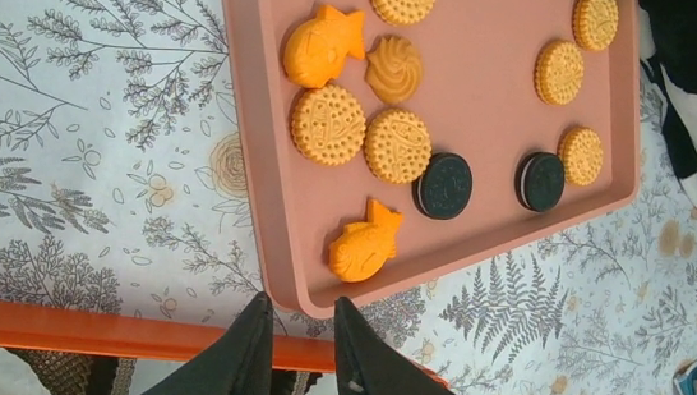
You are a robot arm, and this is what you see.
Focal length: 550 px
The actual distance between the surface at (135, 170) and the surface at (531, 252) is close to 13 inches.
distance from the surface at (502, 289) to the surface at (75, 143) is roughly 14 inches
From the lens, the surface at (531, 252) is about 19 inches away.
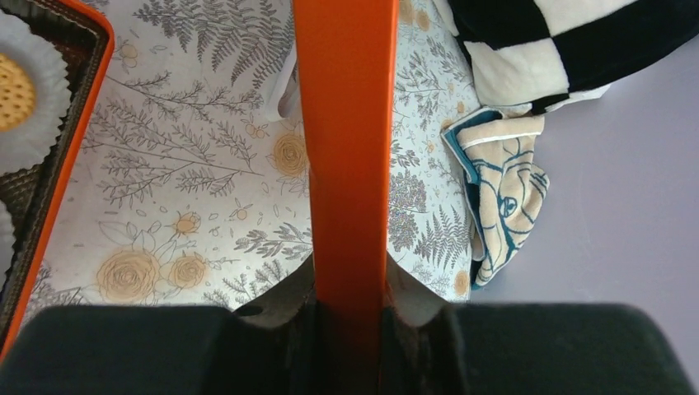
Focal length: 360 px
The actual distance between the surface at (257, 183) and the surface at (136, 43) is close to 6 inches.
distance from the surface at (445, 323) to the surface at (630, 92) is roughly 26 inches
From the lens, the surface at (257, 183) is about 13 inches away.
